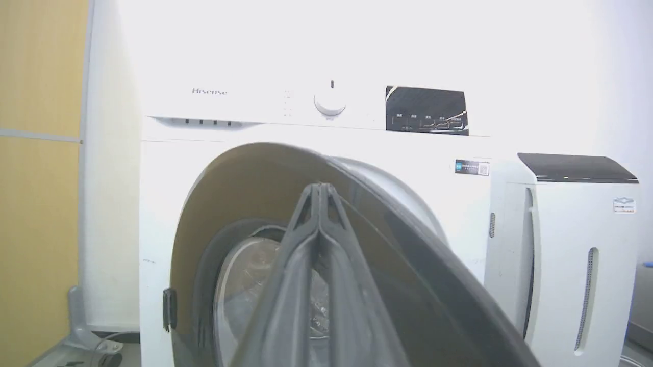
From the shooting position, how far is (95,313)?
0.888 meters

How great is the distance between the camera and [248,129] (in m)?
0.432

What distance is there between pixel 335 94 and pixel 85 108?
96.1 centimetres

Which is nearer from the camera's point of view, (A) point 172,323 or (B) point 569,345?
(A) point 172,323

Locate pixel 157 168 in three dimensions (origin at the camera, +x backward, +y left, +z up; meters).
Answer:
(-0.411, 0.278, 0.014)

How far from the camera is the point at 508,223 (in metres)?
0.722

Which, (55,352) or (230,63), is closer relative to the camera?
(230,63)

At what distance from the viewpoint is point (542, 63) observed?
92.7 cm

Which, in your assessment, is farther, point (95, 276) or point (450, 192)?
point (95, 276)

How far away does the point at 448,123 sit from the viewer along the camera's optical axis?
0.455m

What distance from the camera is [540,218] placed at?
0.635 m

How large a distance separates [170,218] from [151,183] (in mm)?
67

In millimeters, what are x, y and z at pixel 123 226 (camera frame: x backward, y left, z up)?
(-884, 729, -180)

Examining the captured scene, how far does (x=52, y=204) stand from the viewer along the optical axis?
75.3 cm

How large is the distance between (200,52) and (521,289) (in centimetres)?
99.1

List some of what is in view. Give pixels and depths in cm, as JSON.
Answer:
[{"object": "washing machine", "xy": [162, 204], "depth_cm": 40.3}]

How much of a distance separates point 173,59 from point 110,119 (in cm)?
65.6

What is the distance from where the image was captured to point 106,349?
2.676 feet
